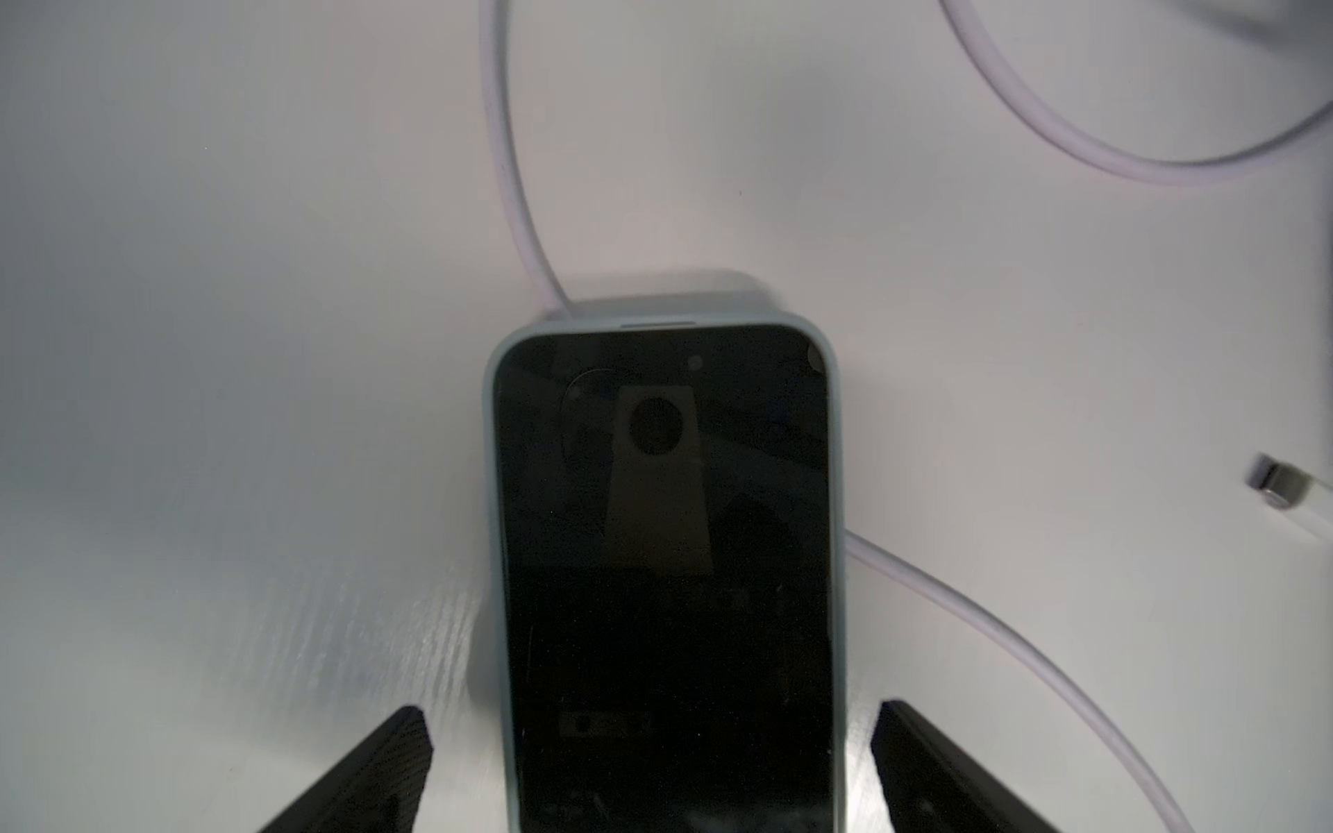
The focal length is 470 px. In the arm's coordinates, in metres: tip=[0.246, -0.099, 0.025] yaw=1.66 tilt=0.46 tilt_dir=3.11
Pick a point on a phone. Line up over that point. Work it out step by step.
Phone: pixel (664, 449)
Going straight down, the gripper lands at: (651, 710)
Offset right in the image: about 0.002 m
Offset up in the image: about 0.050 m
Image right, in the arm's axes = (cos(yaw), sin(yaw)) = (cos(1.66), sin(1.66)) = (-0.089, 0.996)
Image up, in the arm's axes = (-sin(yaw), cos(yaw)) = (-0.996, -0.089)
Move = offset right * image right + offset up * image up = 0.002 * (-0.089, 0.996) + 0.050 * (-0.996, -0.089) = (-0.050, -0.002) m
New position = tip + move = (0.246, -0.099) + (-0.050, -0.002) = (0.196, -0.101) m
Length of the move = sqrt((-0.050)^2 + (-0.002)^2) = 0.050 m
Already lined up (within 0.02 m)? 0.050 >= 0.02, so no
